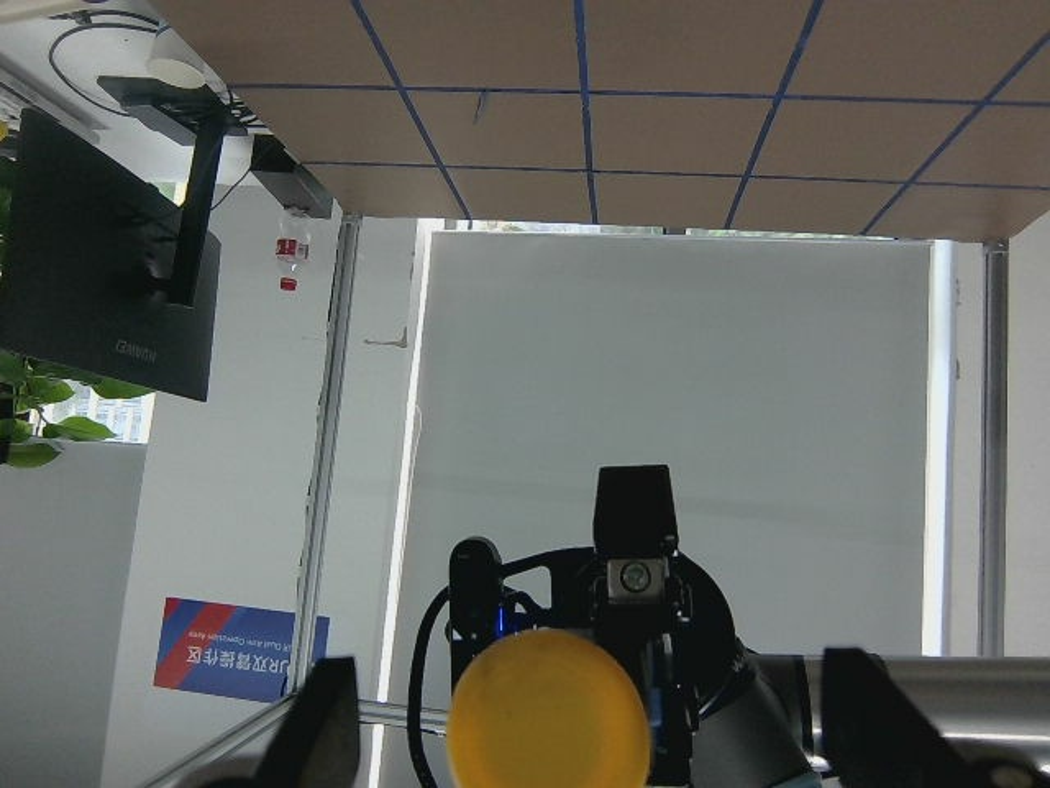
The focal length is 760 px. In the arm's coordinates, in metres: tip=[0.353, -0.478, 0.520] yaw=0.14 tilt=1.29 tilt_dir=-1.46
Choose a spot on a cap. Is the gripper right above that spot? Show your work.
Cap: at (550, 714)
Spot straight below the gripper: above the image
Gap right in the image: about -0.007 m
Gap up in the image: about 0.004 m
Image right, in the arm's axes = (cos(yaw), sin(yaw)) = (cos(0.14), sin(0.14)) = (0.990, 0.140)
Image up, in the arm's axes = (-sin(yaw), cos(yaw)) = (-0.140, 0.990)
Move = gap right * image right + gap up * image up = -0.007 * (0.990, 0.140) + 0.004 * (-0.140, 0.990) = (-0.007, 0.003) m
Target = tip + move = (0.353, -0.478) + (-0.007, 0.003) = (0.346, -0.475) m
Length of the move = sqrt((-0.007)^2 + 0.003^2) = 0.008 m
Lined up (within 0.02 m)? 0.008 < 0.02, so yes
